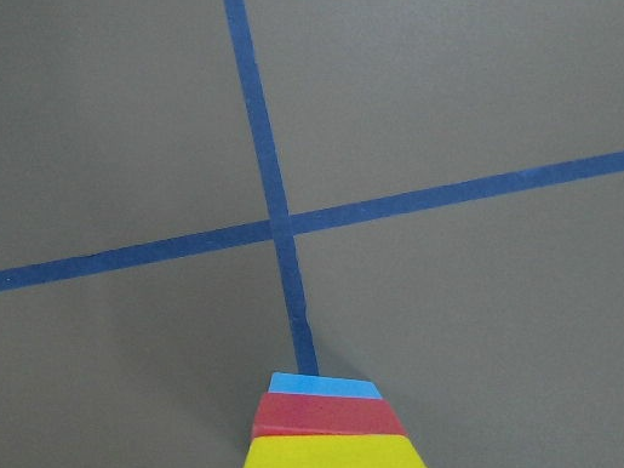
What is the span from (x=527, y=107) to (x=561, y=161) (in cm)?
3.2

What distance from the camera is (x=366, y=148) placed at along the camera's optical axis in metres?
0.282

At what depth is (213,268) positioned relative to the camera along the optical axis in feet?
0.911

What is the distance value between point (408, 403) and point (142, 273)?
14.6 centimetres

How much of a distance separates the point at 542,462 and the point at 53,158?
28.4 cm

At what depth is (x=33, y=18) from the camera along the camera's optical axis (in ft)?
0.926

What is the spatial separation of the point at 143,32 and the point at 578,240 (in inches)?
9.49

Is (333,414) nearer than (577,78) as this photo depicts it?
Yes

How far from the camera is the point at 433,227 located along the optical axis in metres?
0.280

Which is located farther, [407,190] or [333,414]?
[407,190]

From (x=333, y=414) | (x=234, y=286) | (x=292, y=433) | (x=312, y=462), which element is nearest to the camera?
(x=312, y=462)

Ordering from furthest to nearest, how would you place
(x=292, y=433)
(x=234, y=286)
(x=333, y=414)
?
(x=234, y=286), (x=333, y=414), (x=292, y=433)

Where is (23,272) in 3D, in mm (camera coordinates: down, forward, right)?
(19, 276, -142)

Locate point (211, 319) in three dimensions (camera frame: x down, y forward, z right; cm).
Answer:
(4.2, 27.7, -5.0)

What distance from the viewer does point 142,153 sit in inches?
11.02

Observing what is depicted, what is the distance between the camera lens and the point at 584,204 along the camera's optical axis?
0.282 m

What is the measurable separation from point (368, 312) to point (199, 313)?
0.275ft

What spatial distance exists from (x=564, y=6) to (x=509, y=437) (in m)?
0.218

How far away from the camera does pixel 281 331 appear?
27.7 centimetres

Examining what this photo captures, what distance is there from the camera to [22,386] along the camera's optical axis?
0.274m

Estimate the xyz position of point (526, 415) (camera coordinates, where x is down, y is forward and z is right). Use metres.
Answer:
(0.090, 0.277, 0.106)

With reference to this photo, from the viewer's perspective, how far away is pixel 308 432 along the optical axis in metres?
0.188
